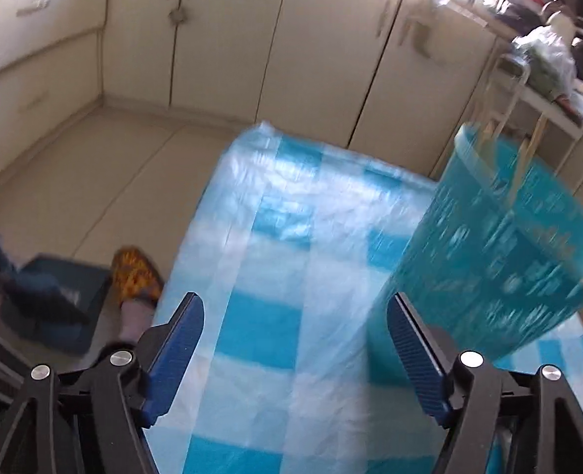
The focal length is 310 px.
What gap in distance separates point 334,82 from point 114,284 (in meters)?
0.912

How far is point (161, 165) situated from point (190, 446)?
3.174ft

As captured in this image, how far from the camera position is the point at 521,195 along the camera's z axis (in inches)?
7.03

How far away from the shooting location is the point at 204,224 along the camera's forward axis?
258 mm

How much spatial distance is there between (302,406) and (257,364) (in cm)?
4.1

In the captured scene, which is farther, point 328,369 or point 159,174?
point 159,174

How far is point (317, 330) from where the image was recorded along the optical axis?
21.8 centimetres

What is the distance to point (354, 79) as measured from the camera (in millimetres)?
928

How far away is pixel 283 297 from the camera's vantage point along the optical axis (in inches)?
9.05

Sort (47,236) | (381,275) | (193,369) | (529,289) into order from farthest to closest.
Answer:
(47,236)
(381,275)
(193,369)
(529,289)

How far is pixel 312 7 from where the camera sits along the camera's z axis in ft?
2.529

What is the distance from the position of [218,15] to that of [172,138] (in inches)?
19.50

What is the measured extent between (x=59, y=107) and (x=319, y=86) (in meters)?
1.000

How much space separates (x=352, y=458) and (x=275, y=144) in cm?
33.5

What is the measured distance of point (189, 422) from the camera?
15.0cm

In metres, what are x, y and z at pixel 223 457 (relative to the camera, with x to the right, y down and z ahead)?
(-0.039, 0.130, 0.141)

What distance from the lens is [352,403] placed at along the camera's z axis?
18.3cm

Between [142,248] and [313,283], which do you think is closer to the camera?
[313,283]

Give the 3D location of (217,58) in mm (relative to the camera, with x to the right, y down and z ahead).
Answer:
(-269, -635, 933)

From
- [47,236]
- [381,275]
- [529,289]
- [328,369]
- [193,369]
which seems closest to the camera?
[529,289]

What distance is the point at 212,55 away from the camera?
0.927m

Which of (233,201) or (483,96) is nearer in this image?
(233,201)

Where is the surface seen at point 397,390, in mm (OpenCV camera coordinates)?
(78, 114, 196)
